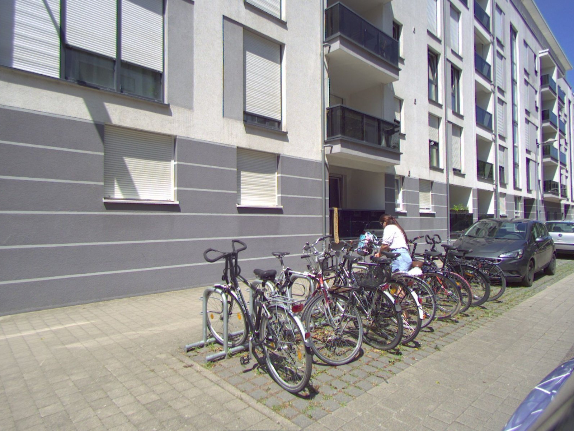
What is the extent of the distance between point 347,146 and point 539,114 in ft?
89.8

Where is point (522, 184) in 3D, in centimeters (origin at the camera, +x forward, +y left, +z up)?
(2612, -1632, 206)

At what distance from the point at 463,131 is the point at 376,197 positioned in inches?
330

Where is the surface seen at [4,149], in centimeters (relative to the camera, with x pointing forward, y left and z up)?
(499, 421, 94)

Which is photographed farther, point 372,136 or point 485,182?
point 485,182

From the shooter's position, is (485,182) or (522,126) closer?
(485,182)

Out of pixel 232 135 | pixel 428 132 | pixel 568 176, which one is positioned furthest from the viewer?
pixel 568 176

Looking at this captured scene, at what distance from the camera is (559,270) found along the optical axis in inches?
397

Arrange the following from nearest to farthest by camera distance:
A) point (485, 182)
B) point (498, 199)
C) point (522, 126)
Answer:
point (485, 182) → point (498, 199) → point (522, 126)

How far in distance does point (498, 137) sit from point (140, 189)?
21840 millimetres

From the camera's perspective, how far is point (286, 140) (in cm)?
929

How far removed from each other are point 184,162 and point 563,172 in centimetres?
3666

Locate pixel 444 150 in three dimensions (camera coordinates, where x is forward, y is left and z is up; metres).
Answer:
(16.47, -6.99, 2.81)

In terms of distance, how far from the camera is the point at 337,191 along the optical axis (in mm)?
13867

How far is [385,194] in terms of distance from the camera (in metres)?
12.9

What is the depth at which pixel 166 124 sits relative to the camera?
688cm

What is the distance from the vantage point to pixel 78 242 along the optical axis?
5703 millimetres

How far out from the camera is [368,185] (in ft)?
43.7

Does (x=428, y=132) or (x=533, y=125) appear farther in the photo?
(x=533, y=125)

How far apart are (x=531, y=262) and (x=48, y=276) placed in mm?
9330

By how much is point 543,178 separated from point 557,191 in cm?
191

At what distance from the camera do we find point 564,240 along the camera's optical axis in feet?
46.4

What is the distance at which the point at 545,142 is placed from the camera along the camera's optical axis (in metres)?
33.5
